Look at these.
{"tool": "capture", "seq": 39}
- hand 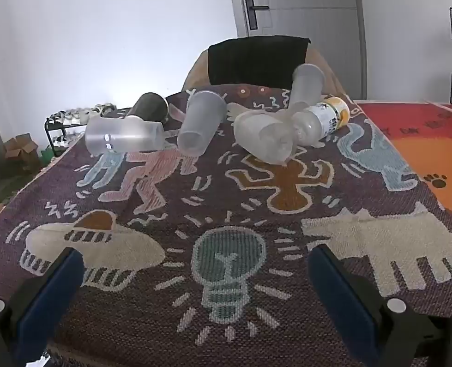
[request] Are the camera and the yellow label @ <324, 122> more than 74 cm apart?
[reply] nope
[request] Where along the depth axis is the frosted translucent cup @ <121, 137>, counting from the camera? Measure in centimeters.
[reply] 53.7
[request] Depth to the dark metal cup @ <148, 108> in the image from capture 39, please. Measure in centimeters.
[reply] 62.5
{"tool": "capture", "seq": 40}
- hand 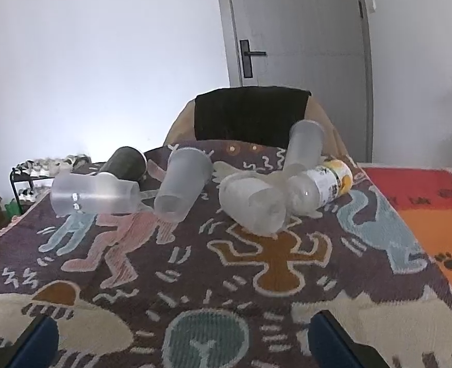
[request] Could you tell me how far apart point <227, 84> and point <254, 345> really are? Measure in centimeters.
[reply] 180.0
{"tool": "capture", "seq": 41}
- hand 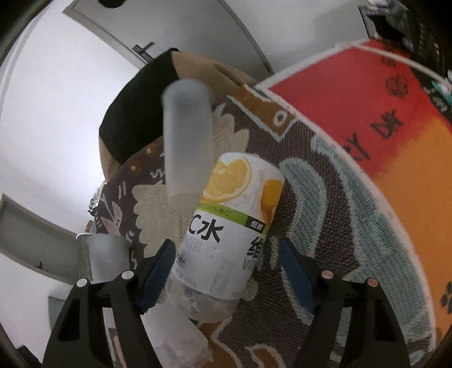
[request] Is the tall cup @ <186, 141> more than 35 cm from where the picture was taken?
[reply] nope
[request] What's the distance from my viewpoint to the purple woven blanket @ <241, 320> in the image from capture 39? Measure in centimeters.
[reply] 22.7
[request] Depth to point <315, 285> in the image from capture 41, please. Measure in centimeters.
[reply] 6.2
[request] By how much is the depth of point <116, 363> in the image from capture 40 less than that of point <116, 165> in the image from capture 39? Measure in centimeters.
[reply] 28.1
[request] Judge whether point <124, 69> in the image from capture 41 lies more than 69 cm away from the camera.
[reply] yep
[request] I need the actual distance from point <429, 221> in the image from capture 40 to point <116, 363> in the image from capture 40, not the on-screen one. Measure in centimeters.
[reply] 49.8
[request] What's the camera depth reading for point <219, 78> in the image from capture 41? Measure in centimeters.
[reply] 28.9
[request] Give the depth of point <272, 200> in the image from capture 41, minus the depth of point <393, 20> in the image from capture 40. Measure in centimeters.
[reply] -117.1
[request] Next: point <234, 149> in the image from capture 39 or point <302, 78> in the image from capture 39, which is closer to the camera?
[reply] point <234, 149> in the image from capture 39
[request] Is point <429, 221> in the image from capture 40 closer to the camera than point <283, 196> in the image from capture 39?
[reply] nope
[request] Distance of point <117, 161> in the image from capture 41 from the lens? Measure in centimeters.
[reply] 43.7
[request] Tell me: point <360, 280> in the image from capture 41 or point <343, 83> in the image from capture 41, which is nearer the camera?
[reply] point <360, 280> in the image from capture 41
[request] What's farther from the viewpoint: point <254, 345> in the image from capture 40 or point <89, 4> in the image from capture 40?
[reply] point <89, 4> in the image from capture 40
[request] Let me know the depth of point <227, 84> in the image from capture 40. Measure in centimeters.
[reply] 188.9
